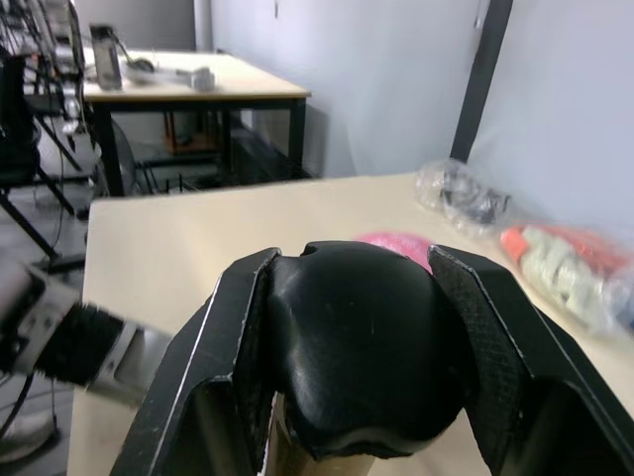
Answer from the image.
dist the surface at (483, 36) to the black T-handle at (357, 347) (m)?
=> 1.077 m.
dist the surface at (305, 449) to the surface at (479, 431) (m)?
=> 0.032 m.
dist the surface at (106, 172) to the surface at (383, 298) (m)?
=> 1.604 m.
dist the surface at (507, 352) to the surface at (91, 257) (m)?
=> 0.644 m.
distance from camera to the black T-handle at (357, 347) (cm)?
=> 6.7 cm.
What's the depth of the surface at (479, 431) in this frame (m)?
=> 0.070 m.
